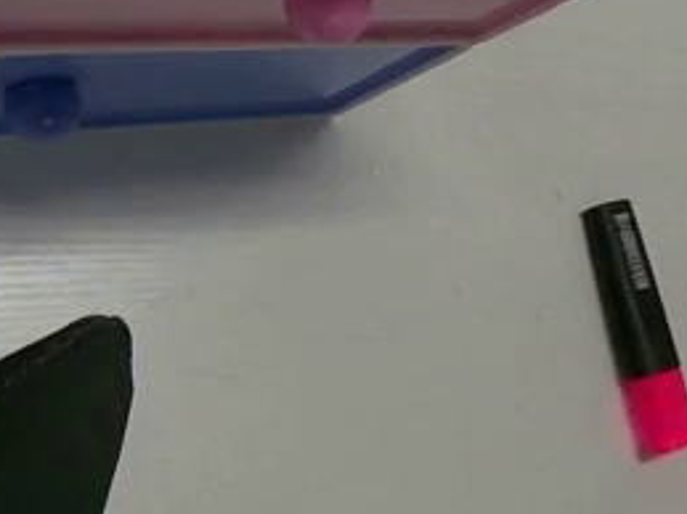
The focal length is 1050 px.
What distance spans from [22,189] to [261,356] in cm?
8.9

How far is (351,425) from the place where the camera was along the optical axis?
352 millimetres

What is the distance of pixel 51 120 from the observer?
0.895ft

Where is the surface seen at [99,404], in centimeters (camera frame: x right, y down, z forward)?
(-3.2, 2.0, 14.3)

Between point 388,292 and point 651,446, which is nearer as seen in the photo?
point 388,292

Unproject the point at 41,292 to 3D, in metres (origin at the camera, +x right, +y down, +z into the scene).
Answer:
(-0.085, 0.010, 0.307)

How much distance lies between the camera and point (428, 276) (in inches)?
14.99

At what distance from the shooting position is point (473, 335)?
386 millimetres

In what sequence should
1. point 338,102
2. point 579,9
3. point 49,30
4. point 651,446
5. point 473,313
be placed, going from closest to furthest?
1. point 49,30
2. point 338,102
3. point 473,313
4. point 651,446
5. point 579,9

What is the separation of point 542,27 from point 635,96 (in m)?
0.059

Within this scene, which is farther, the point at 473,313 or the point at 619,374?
the point at 619,374

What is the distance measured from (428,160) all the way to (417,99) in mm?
24

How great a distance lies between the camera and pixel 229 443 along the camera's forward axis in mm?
328

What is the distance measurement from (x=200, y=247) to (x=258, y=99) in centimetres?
5.0

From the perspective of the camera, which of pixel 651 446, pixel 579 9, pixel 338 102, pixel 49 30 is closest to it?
pixel 49 30

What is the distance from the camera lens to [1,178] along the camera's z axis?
0.307 meters

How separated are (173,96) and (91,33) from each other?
7.1cm

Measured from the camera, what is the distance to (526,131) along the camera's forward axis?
0.421 metres

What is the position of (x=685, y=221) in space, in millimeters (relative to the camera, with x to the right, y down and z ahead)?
(157, -16, 464)

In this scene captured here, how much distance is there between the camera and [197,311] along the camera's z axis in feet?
1.086

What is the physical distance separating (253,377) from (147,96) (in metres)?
0.096

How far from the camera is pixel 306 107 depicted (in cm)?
34.8

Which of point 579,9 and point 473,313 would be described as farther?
point 579,9
